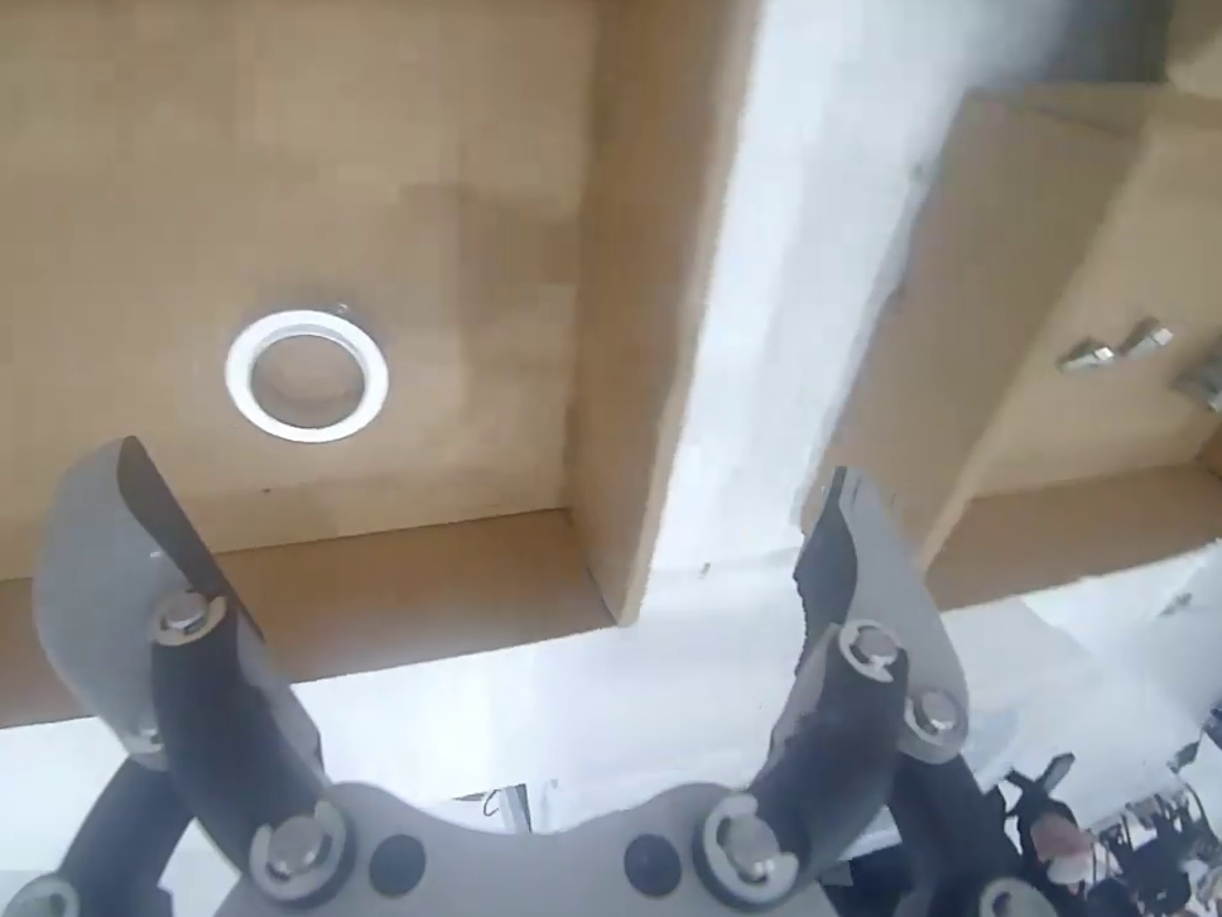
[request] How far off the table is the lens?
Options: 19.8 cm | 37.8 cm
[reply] 19.8 cm
